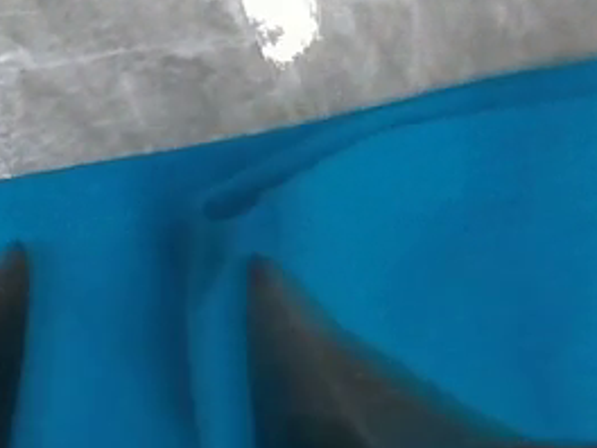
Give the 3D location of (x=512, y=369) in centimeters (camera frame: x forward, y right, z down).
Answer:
(23.2, 5.2, 3.6)

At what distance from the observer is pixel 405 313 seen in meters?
0.23

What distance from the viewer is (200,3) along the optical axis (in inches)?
8.10

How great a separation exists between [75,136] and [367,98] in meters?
0.07

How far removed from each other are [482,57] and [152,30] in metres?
0.08

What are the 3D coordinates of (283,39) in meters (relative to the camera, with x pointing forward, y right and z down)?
(0.210, -0.004, -0.044)

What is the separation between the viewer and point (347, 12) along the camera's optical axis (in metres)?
0.21

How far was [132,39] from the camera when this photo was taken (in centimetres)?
20.5

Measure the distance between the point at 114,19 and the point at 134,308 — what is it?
0.233 ft

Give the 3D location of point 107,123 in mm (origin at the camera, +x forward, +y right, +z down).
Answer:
(209, -46, -24)

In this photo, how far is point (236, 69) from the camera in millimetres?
210

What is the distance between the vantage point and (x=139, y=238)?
0.21 metres

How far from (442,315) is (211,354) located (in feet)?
0.19

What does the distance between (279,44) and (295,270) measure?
55 mm

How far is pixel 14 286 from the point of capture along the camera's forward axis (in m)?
0.12

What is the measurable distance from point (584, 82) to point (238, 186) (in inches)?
3.41

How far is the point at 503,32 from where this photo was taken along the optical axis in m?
0.22

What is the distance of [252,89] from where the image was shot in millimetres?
212
